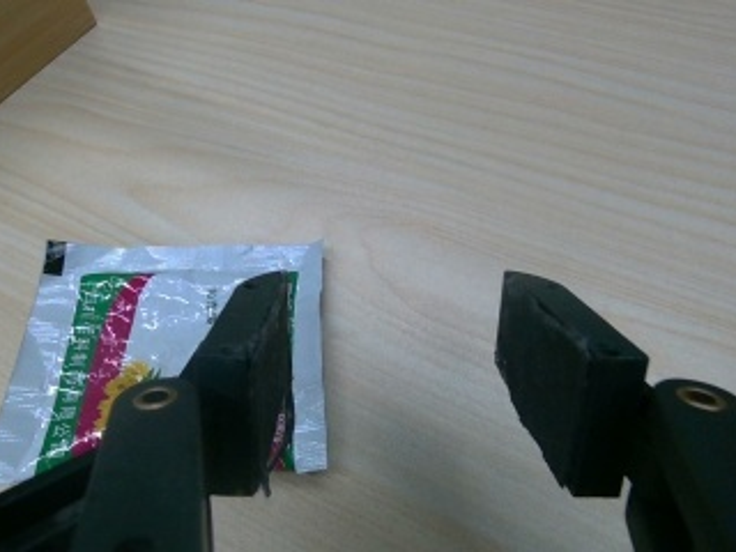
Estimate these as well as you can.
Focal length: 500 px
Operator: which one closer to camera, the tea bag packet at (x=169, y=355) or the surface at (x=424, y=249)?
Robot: the tea bag packet at (x=169, y=355)
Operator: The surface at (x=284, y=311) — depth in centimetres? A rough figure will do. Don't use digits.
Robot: nine centimetres
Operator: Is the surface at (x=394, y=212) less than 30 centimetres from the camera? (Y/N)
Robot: Y
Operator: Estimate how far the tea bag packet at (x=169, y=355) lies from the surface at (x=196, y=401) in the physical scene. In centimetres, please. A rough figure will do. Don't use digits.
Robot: eight centimetres
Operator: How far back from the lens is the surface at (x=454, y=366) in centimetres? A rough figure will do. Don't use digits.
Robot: fourteen centimetres
